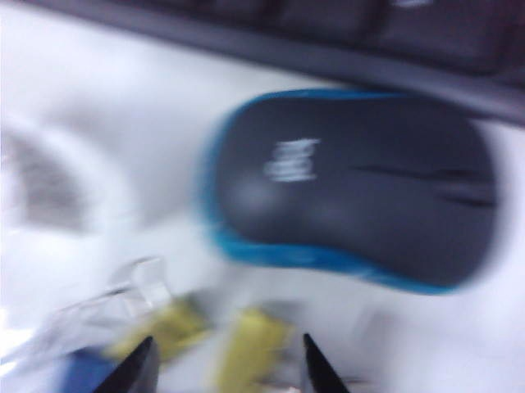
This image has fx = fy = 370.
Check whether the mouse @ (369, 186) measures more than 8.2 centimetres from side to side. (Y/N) N
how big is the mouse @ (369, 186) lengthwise approx. 8.4 centimetres
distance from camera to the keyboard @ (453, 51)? approx. 11.6 centimetres
